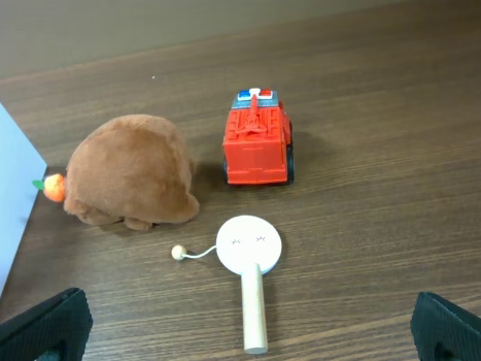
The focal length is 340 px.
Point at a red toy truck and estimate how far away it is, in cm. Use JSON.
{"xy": [259, 161], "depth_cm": 27.2}
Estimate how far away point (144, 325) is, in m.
0.236
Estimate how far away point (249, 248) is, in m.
0.254
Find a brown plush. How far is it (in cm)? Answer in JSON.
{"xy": [131, 165], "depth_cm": 25.4}
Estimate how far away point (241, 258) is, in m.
0.247
